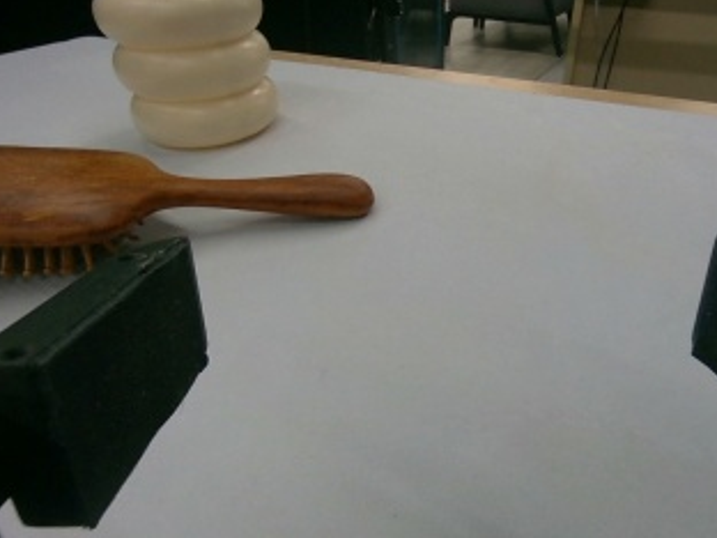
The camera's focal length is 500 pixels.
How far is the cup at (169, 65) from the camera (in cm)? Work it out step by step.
Physical span ≈ 9.9 cm
Endpoints: (115, 73), (270, 51)
Span in pixels = √((270 − 115)² + (73 − 51)²) = 157 px
Distance = focal length × physical span / span in pixels = 500 × 9.9 / 157 = 31.5 cm
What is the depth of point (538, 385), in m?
0.171
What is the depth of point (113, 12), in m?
0.294
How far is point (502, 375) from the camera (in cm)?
17.4
